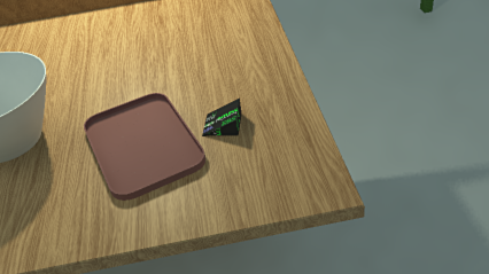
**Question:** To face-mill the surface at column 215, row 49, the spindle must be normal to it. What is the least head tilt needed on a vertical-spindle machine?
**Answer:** 0°

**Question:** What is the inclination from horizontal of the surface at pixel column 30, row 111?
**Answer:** 69°

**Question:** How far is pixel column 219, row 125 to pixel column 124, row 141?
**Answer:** 0.19 m

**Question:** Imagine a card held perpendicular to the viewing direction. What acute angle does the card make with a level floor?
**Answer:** 48°

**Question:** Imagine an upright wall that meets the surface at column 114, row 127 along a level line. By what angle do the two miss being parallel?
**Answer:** 90°

